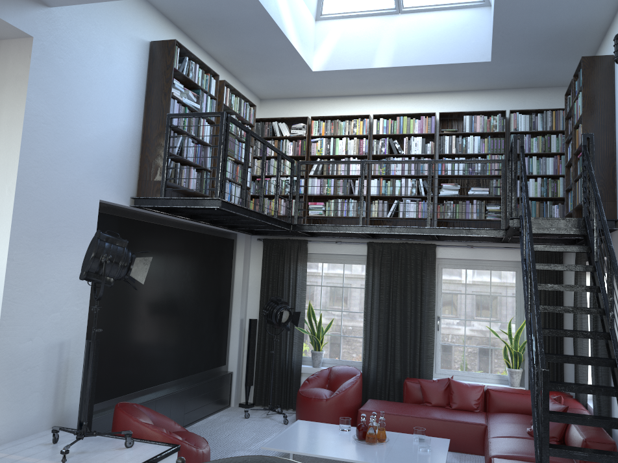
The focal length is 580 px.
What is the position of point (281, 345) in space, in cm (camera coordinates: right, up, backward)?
(-39, -161, -823)

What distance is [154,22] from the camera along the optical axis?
586 cm

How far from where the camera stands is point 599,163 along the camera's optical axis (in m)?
5.50

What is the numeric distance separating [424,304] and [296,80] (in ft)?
11.5

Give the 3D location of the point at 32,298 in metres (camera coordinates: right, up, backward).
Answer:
(-2.11, -0.51, -4.39)

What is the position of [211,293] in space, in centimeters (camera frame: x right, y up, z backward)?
(-129, -81, -761)

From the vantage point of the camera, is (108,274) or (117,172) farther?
(117,172)

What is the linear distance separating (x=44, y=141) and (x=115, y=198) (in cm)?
102

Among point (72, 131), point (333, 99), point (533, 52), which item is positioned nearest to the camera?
point (72, 131)

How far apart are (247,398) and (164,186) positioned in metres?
3.88

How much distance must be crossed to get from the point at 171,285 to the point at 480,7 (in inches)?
196

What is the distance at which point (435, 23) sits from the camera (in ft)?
23.2

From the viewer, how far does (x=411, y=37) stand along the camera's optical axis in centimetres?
713

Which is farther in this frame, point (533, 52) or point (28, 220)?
point (533, 52)

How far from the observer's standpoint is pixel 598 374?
224 inches

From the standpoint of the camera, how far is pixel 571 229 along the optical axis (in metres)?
5.32

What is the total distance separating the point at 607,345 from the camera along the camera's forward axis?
4.43 metres

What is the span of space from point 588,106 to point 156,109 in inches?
167

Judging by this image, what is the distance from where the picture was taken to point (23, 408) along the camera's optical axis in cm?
435

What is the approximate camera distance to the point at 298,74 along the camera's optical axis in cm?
761

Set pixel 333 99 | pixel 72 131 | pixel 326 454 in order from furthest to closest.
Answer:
pixel 333 99, pixel 326 454, pixel 72 131

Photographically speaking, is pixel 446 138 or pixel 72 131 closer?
pixel 72 131

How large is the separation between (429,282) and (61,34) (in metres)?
5.28
